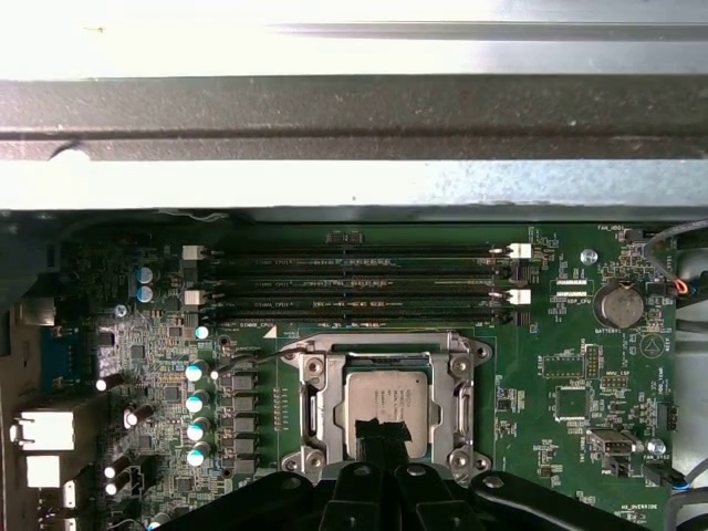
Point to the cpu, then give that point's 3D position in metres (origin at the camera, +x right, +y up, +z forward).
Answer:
(386,404), at (0.015, -0.063, 0.207)

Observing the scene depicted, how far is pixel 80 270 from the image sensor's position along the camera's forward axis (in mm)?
213

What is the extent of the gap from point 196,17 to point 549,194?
0.714ft

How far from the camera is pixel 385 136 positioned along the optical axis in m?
0.06

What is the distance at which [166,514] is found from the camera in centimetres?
21.7

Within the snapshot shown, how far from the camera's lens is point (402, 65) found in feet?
0.71

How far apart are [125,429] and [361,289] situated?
5.39 inches

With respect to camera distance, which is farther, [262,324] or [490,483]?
[262,324]

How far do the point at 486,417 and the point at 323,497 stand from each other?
13.3 cm

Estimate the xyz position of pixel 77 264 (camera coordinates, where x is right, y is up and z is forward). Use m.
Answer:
(-0.135, 0.003, 0.213)

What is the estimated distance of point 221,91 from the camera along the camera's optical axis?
0.201 feet

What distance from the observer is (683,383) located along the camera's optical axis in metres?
0.23

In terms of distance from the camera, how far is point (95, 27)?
0.22 metres

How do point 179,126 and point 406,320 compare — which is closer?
point 179,126

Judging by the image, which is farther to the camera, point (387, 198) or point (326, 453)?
point (326, 453)

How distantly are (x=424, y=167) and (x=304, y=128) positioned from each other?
18 mm

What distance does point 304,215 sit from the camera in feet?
0.68

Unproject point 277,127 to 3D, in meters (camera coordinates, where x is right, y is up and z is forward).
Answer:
(-0.011, 0.020, 0.062)
